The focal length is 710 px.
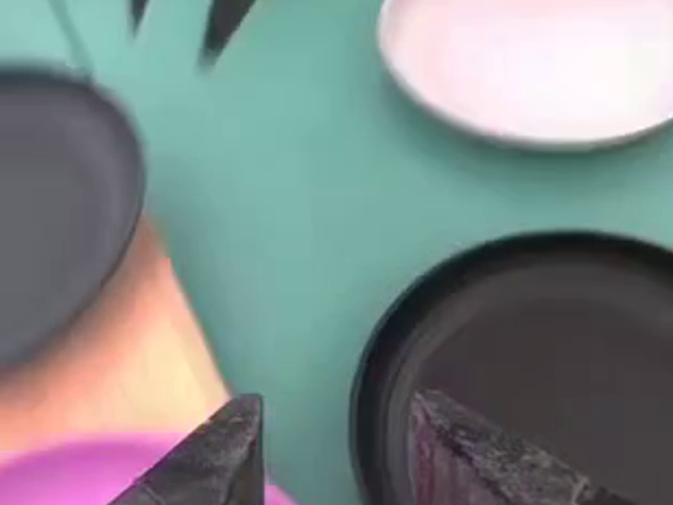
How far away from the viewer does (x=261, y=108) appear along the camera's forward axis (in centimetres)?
43.7

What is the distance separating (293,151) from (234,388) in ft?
0.49

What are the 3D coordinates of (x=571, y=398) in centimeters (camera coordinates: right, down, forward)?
(10.3, 6.5, 31.6)

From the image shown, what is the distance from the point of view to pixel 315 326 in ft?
1.14

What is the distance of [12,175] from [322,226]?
0.16 metres

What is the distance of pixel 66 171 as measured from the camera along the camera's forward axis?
0.34 meters

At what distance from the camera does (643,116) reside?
0.40 meters

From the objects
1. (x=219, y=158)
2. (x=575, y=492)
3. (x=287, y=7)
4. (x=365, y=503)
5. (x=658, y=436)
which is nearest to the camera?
(x=575, y=492)

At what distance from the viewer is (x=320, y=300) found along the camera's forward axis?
0.35m

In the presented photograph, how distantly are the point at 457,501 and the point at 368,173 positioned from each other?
1.060ft

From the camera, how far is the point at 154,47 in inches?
18.83

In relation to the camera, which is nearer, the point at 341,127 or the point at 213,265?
the point at 213,265

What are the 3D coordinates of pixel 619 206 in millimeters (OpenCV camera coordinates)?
(144, -23, 379)

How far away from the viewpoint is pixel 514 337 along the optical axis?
334 mm

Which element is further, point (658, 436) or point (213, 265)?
point (213, 265)

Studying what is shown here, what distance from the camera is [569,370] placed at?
1.063 ft

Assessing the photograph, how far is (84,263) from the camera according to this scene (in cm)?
31.5

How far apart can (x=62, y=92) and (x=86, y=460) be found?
0.19 meters

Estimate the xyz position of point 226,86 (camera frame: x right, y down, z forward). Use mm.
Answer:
(-71, -104, 451)

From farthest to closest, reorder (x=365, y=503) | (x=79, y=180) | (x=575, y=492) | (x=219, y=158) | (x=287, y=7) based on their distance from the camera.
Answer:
(x=287, y=7) → (x=219, y=158) → (x=79, y=180) → (x=365, y=503) → (x=575, y=492)

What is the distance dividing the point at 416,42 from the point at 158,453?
308mm

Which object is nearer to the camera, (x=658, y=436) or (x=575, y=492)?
(x=575, y=492)

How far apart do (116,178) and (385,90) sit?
18.0cm
